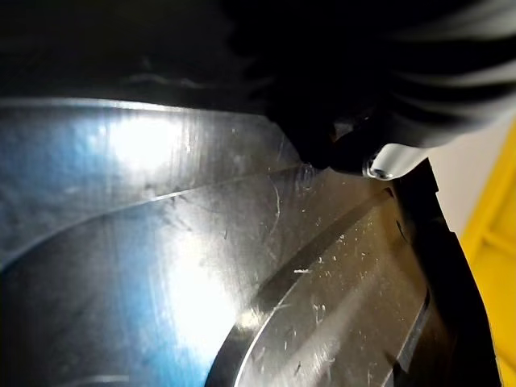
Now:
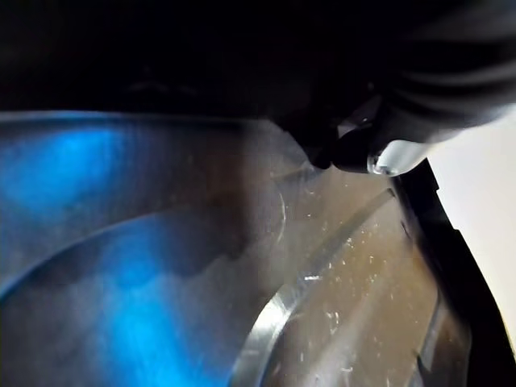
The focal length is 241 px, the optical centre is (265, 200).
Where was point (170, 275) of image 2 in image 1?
moved
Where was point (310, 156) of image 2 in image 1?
moved
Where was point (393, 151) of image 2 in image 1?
on the gripper
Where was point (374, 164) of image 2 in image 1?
on the gripper
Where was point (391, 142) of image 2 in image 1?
on the gripper
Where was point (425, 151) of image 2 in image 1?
on the gripper
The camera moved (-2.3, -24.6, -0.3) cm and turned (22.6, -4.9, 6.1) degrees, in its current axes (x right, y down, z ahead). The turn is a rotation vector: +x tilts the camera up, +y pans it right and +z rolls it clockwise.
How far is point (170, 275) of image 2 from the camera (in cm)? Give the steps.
In image 1: it moved, so can't triangulate
Depth by eye ≈ 6.9 cm
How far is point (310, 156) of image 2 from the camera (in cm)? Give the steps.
In image 1: it moved, so can't triangulate
Depth by eye ≈ 11.2 cm
